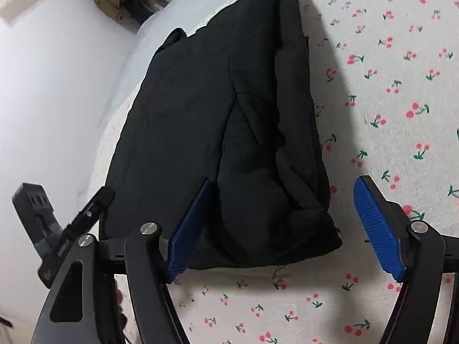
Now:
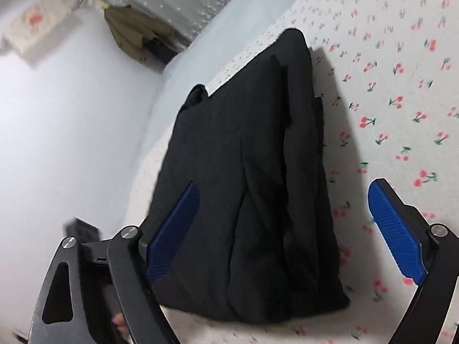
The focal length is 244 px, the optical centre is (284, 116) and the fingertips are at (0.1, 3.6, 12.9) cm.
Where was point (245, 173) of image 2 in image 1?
[234, 86]
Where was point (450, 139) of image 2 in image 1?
[442, 76]
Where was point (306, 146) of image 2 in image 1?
[300, 67]
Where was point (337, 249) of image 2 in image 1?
[327, 180]
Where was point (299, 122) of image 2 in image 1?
[292, 45]
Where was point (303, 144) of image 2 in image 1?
[297, 64]
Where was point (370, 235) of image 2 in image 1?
[359, 169]
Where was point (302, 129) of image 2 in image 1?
[295, 51]
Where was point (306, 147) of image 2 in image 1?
[300, 68]
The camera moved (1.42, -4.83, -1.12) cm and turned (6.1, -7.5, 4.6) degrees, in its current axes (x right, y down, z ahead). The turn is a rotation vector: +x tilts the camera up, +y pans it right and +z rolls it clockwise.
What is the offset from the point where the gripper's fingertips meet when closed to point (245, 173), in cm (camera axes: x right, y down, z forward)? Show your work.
Match in image 1: (234, 86)
Lens distortion: small
Without the rotation = (234, 86) rotated by (-6.1, 7.5, -4.6) degrees = (266, 115)
Parallax in y = 115 - 173 = -58 px
Pixels from centre = 115 - 116 = -1 px
Depth = (focal length * move down - pixels from centre * move ahead) / parallax = (244 * (-4.83) - (-1) * (-1.12)) / (-58) = (-1178.52 - 1.12) / (-58) = -1179.64 / (-58) = 20.3 cm
Right of the camera ~ -3.3 cm
Down from the camera ~ 4.9 cm
Offset = (right, down, depth) - fingertips = (-3.3, 4.9, 20.3) - (0.1, 3.6, 12.9) = (-3.4, 1.3, 7.4) cm
Between the fingers? no
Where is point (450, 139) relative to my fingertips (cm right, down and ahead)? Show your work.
Match in image 1: (442, 76)
Lens distortion: too large to triangulate
Depth ~ 17.3 cm
Right of the camera ~ 14.2 cm
Down from the camera ~ 2.0 cm
Offset = (right, down, depth) - fingertips = (14.2, 2.0, 17.3) - (0.1, 3.6, 12.9) = (14.1, -1.6, 4.4) cm
Between the fingers? no
